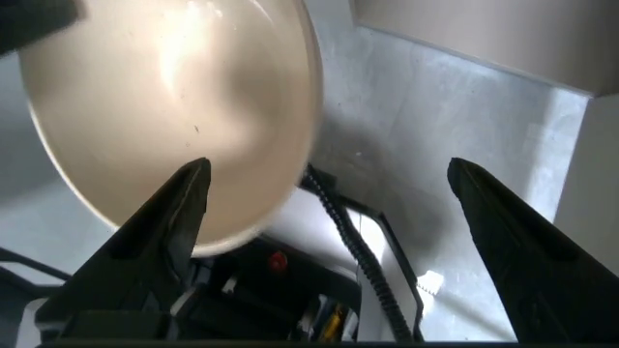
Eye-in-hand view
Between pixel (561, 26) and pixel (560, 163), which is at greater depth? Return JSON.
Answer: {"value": "pixel (560, 163)"}
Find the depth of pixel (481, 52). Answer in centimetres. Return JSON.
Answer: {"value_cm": 49}
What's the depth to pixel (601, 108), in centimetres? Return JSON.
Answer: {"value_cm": 45}
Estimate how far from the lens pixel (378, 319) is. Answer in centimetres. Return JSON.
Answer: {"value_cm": 45}
